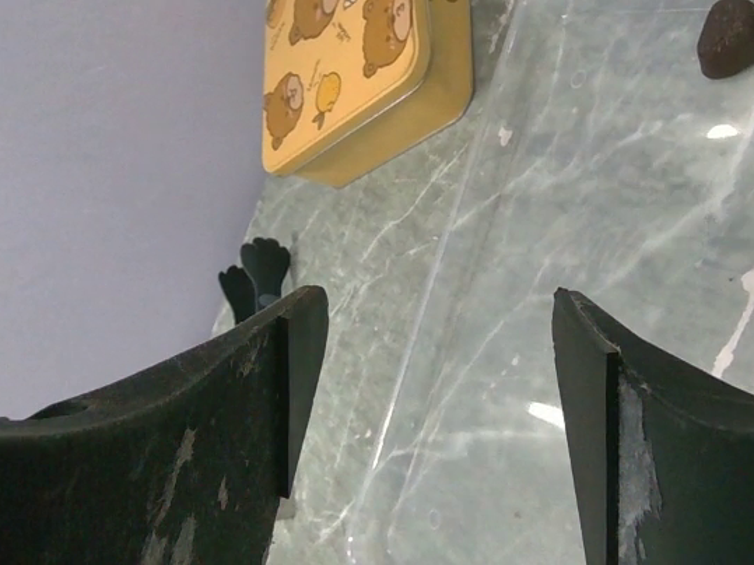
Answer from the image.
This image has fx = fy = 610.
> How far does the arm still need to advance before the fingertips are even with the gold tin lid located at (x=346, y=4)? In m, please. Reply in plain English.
Depth-wise, along the approach, the gold tin lid located at (x=346, y=4) lies in front of the fingers by 0.314 meters.
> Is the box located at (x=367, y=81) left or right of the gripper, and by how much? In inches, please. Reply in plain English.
The TCP must translate sideways to align with the box located at (x=367, y=81), by 2.2 inches to the left.
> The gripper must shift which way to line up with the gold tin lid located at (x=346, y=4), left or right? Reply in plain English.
Relative to the end effector, the gold tin lid located at (x=346, y=4) falls on the left.
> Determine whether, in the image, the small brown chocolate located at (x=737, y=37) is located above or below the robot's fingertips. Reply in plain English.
In the image, the small brown chocolate located at (x=737, y=37) is above the robot's fingertips.
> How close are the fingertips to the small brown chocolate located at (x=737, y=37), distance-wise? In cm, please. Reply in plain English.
Measured from the fingertips, the small brown chocolate located at (x=737, y=37) is 19.1 centimeters away.
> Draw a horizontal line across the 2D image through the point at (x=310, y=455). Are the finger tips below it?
No.
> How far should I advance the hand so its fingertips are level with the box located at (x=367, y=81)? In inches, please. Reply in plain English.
In the pointing direction, the distance still to close between the jaws and the box located at (x=367, y=81) is 9.5 inches.
